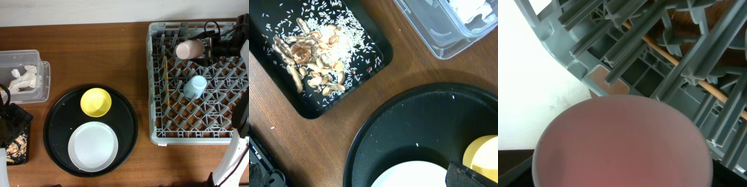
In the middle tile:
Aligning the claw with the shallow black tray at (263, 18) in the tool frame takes 6.6 in to the left and 2.5 in up.
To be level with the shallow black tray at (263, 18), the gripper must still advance 11.9 in.
